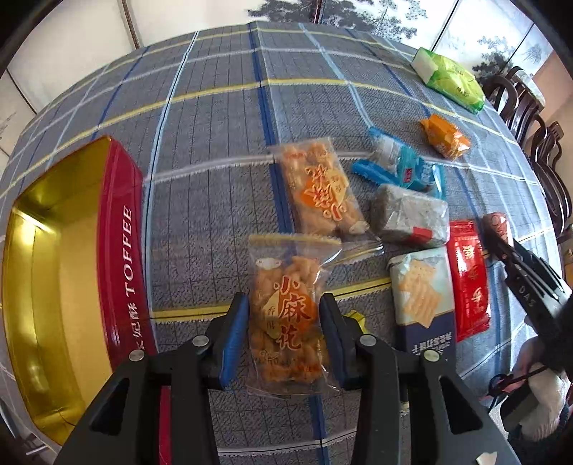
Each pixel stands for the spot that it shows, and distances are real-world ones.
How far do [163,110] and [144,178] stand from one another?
91 mm

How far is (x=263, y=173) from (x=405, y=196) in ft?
0.35

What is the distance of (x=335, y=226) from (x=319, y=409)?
0.407 feet

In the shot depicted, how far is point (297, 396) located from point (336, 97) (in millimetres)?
273

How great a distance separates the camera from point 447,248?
145 mm

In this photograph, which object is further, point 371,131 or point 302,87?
point 302,87

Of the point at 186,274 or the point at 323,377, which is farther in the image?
the point at 186,274

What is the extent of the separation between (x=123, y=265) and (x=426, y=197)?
21.0 centimetres

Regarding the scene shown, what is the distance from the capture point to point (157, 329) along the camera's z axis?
0.405ft

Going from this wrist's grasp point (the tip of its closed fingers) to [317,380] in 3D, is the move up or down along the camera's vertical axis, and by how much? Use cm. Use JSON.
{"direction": "down", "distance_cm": 4.4}

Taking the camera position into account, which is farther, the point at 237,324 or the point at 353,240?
the point at 353,240

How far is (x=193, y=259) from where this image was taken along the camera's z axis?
13.9 centimetres

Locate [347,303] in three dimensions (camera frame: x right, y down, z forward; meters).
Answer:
(0.041, 0.040, 0.138)

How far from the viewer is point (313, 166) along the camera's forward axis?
0.475 ft

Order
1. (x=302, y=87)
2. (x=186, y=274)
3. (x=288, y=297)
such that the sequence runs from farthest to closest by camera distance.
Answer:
(x=302, y=87)
(x=186, y=274)
(x=288, y=297)

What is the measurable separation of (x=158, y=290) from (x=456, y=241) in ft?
0.77

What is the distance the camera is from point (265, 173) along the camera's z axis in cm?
16.1

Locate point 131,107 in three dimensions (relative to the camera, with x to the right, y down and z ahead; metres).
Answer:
(-0.185, -0.164, 0.180)

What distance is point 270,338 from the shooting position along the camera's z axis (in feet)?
0.36

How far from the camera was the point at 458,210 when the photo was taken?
0.17 metres

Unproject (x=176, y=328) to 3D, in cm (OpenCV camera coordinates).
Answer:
(-7.2, 5.6, 12.5)

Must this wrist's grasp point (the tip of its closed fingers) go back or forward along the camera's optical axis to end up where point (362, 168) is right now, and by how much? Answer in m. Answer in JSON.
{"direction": "forward", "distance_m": 0.029}

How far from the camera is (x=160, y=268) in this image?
0.14 meters

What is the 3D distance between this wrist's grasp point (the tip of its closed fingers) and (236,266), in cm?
3.8

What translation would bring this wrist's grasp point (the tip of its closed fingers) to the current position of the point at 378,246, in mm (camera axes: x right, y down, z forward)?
(63, -33, 10)

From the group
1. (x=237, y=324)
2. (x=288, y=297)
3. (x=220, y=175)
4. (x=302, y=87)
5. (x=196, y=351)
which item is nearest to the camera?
(x=196, y=351)

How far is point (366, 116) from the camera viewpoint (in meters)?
0.19
